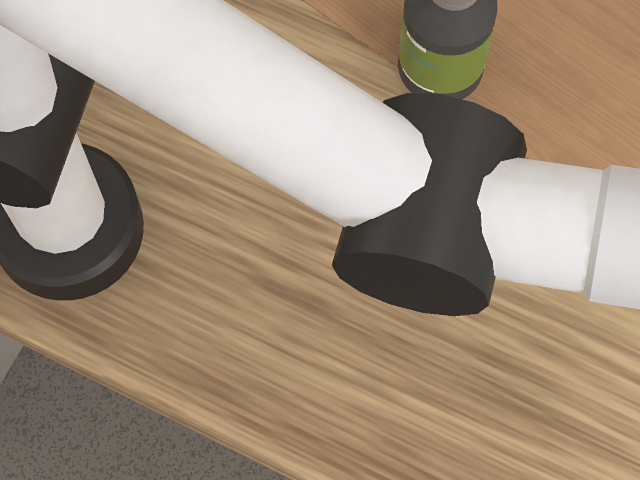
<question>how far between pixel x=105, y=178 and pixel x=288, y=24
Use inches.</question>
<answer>6.4</answer>
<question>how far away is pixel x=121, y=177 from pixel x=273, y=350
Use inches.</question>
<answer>5.3</answer>
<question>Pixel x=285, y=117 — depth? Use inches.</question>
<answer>21.6</answer>
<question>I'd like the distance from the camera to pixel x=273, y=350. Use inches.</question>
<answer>32.3</answer>
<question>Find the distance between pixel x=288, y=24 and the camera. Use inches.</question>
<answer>35.1</answer>
